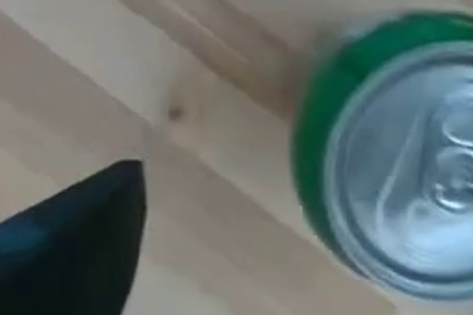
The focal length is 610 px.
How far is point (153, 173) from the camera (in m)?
0.243
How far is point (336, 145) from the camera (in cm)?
12.0
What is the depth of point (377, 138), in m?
0.119
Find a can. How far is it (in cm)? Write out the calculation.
Position in the image: (438, 143)
Edges: (402, 291), (469, 16)
Size in the image = √((469 - 402)² + (291 - 16)²) = 283 px
Actual size ≈ 5.9 cm
Depth = focal length · actual size / size in the image = 610 · 5.9 / 283 = 12.7 cm
